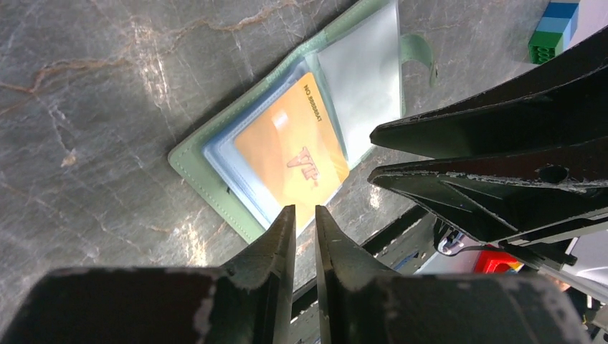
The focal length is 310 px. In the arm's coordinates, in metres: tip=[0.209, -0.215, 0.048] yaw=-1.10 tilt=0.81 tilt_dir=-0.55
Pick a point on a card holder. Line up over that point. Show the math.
Card holder: pixel (193, 163)
Going straight down, the gripper lands at: (268, 187)
Offset right in the picture ≈ -0.035 m
Offset up in the picture ≈ 0.024 m
Picture right, in the arm's axes = (cos(yaw), sin(yaw)) = (cos(-1.10), sin(-1.10)) = (0.454, -0.891)
Picture up, in the arm's axes = (-sin(yaw), cos(yaw)) = (0.891, 0.454)
Move = offset right × picture right + offset up × picture up = -0.035 × (0.454, -0.891) + 0.024 × (0.891, 0.454) = (0.005, 0.042) m
Target = tip + move = (0.209, -0.215) + (0.005, 0.042) = (0.214, -0.173) m
Distance to move = √(0.005² + 0.042²) = 0.042 m
Lined up before the move (within 0.02 m)? 0.042 ≥ 0.02, so no
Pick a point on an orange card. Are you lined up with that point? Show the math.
Orange card: pixel (287, 145)
Going straight down, the gripper lands at: (268, 187)
Offset right in the picture ≈ 0.014 m
Offset up in the picture ≈ 0.022 m
Picture right, in the arm's axes = (cos(yaw), sin(yaw)) = (cos(-1.10), sin(-1.10)) = (0.454, -0.891)
Picture up, in the arm's axes = (-sin(yaw), cos(yaw)) = (0.891, 0.454)
Move = offset right × picture right + offset up × picture up = 0.014 × (0.454, -0.891) + 0.022 × (0.891, 0.454) = (0.026, -0.002) m
Target = tip + move = (0.209, -0.215) + (0.026, -0.002) = (0.235, -0.217) m
Distance to move = √(0.026² + (-0.002)²) = 0.026 m
Lined up (within 0.02 m)? 0.026 ≥ 0.02, so no
